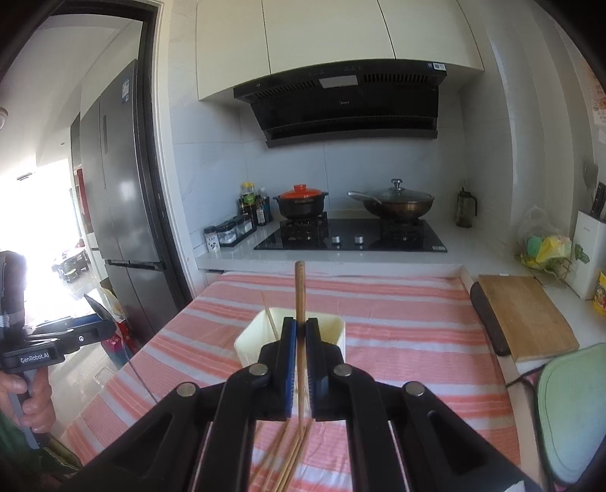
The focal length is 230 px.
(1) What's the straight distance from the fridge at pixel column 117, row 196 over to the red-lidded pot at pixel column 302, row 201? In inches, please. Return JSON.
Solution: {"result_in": 38.2}
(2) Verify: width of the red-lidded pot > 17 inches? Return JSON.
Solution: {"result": false}
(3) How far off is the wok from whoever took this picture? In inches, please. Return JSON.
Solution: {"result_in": 30.6}
